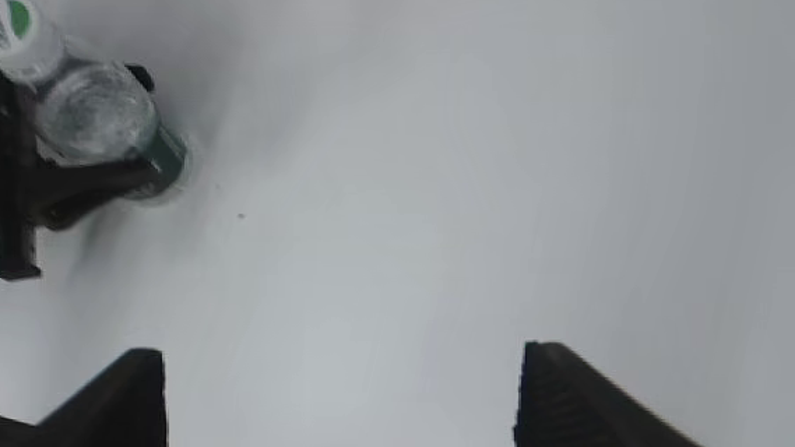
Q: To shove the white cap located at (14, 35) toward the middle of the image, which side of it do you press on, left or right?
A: Left.
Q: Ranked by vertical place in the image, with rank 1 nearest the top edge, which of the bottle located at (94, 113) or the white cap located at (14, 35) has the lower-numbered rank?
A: The white cap.
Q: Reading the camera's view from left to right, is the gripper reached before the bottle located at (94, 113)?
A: No.
